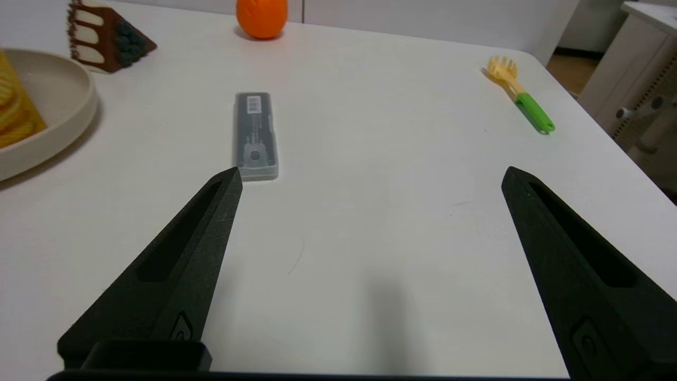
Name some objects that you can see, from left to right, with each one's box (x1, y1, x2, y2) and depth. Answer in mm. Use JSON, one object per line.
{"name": "beige bowl", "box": [0, 49, 97, 180], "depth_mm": 324}
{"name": "yellow cloth", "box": [0, 49, 46, 149], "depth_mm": 252}
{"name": "toy cake slice", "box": [68, 0, 157, 73], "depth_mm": 360}
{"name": "gray plastic case", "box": [234, 92, 278, 181], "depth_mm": 276}
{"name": "yellow green toy fork", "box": [487, 56, 555, 133], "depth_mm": 475}
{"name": "white cabinet", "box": [578, 0, 677, 201], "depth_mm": 1079}

